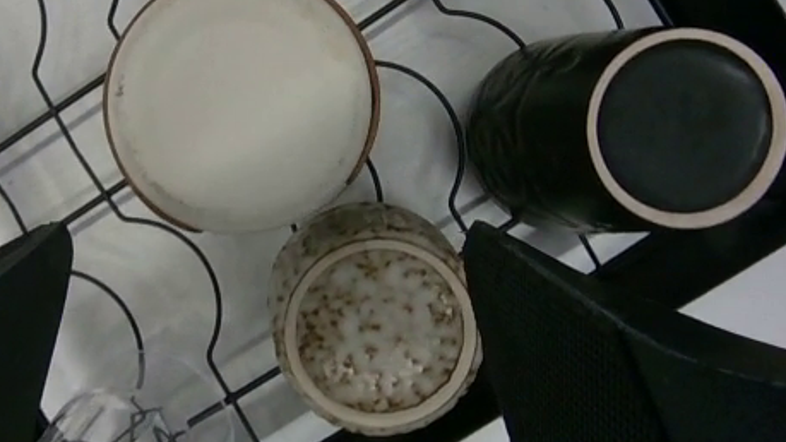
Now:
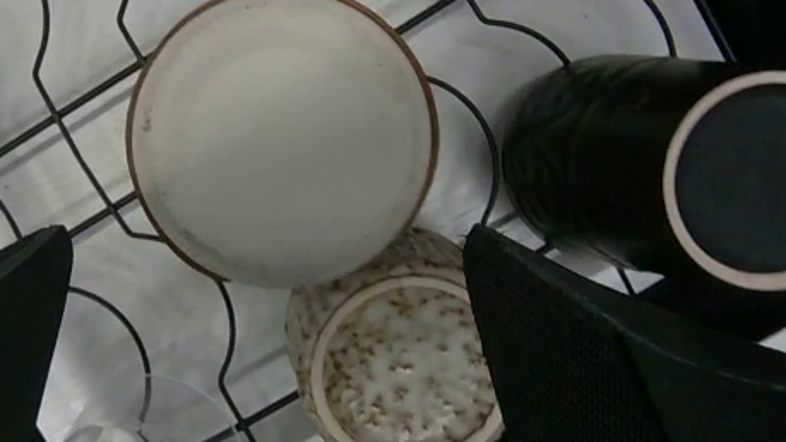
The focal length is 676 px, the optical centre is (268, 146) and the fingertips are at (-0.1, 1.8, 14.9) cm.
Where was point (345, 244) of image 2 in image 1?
[298, 190]
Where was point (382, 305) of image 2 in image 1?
[349, 268]
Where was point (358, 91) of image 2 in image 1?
[305, 55]
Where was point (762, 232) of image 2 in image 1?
[683, 174]
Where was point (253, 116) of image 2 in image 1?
[212, 80]
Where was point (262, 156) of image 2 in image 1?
[222, 115]
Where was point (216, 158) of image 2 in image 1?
[181, 117]
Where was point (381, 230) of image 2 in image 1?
[330, 179]
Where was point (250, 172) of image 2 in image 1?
[211, 128]
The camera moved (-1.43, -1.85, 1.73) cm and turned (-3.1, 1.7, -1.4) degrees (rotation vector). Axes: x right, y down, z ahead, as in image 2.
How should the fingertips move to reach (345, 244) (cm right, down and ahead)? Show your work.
Match in image 1: (298, 190)
Lens distortion: small
Corrected for the turn = (298, 190) rotated by (3.1, -1.7, 1.4) degrees = (277, 154)
Shift in y = 154 - 244 = -90 px
Pixels from centre = 154 - 146 = 8 px
Depth = (focal length × move down - pixels from centre × move ahead) / shift = (676 × (-1.85) - 8 × 1.73) / (-90) = (-1250.6 - 13.84) / (-90) = -1264.44 / (-90) = 14.0 cm
Right of the camera = (x - centre x) × depth / focal length = (345 - 268) × 14.0 / 676 = 1.6 cm
Down from the camera = (y - centre y) × depth / focal length = (244 - 146) × 14.0 / 676 = 2.0 cm
Offset = (right, down, depth) - fingertips = (1.6, 2.0, 14.0) - (-0.1, 1.8, 14.9) = (1.7, 0.2, -0.9) cm
If I closed now, would that point be between the fingertips? yes
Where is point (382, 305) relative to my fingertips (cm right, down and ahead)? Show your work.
Match in image 1: (349, 268)
Lens distortion: small
Corrected for the turn = (349, 268) rotated by (3.1, -1.7, 1.4) degrees = (326, 232)
Shift in y = 232 - 305 = -73 px
Pixels from centre = 232 - 146 = 86 px
Depth = (focal length × move down - pixels from centre × move ahead) / shift = (676 × (-1.85) - 86 × 1.73) / (-73) = (-1250.6 - 148.78) / (-73) = -1399.38 / (-73) = 19.2 cm
Right of the camera = (x - centre x) × depth / focal length = (382 - 268) × 19.2 / 676 = 3.2 cm
Down from the camera = (y - centre y) × depth / focal length = (305 - 146) × 19.2 / 676 = 4.5 cm
Offset = (right, down, depth) - fingertips = (3.2, 4.5, 19.2) - (-0.1, 1.8, 14.9) = (3.3, 2.7, 4.3) cm
If I closed now, would that point be between the fingertips? no
